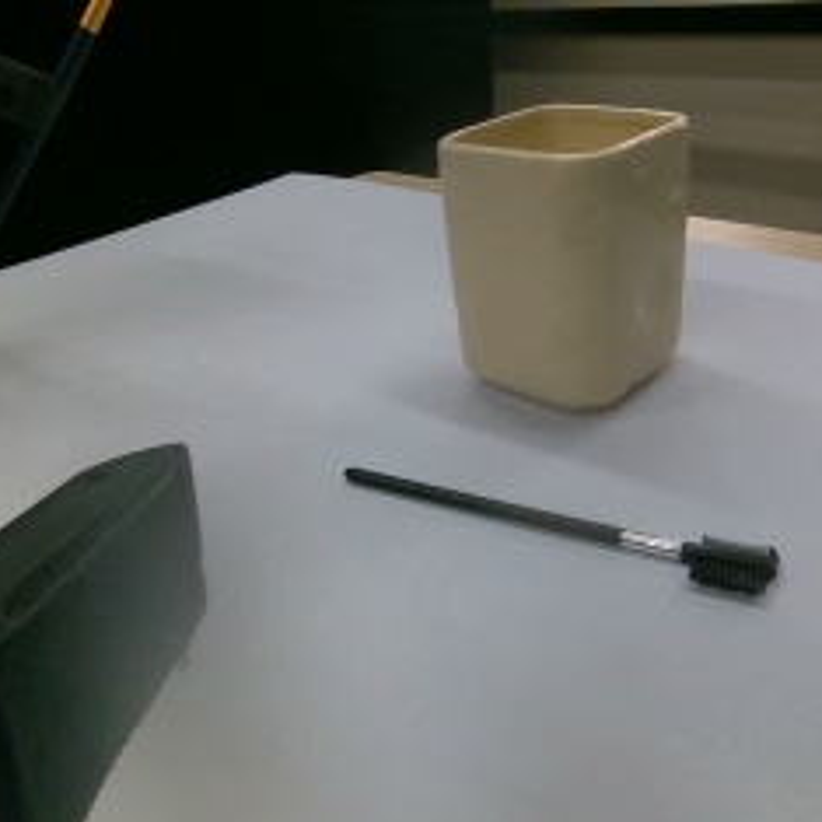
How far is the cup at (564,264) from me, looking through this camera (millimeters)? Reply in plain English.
From the viewpoint of this photo, the cup at (564,264) is 283 mm away.
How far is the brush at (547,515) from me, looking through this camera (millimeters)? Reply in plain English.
From the viewpoint of this photo, the brush at (547,515) is 268 mm away.
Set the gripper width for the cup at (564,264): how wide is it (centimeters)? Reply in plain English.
The breadth of the cup at (564,264) is about 9.8 cm.
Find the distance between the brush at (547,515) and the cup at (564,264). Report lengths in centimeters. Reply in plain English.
The estimated distance from the cup at (564,264) to the brush at (547,515) is 9.3 cm.
